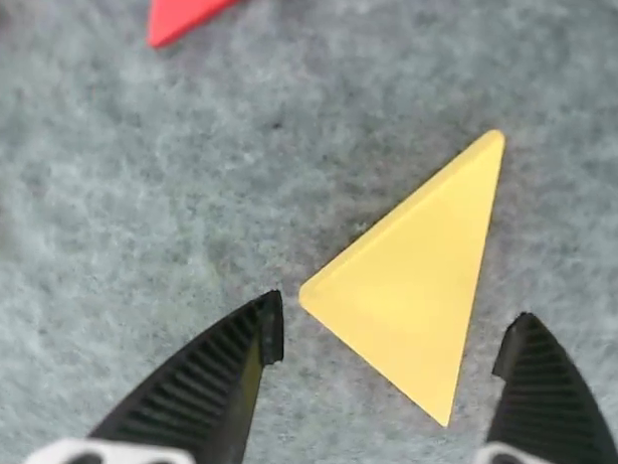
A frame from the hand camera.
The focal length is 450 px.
> Where along the depth axis is point 379,436, counting from the camera?
16.3 cm.
> quick check: point 377,227 or point 277,366 closer to cam?
Point 377,227.
> Looking at this photo, is point 562,20 or point 443,331 farther from where the picture was taken?
Point 443,331.
> Give the depth of point 336,179 relative to the camera.
12.3 cm.
> What depth would a depth sensor at the camera report for point 425,271?
12.6 cm.
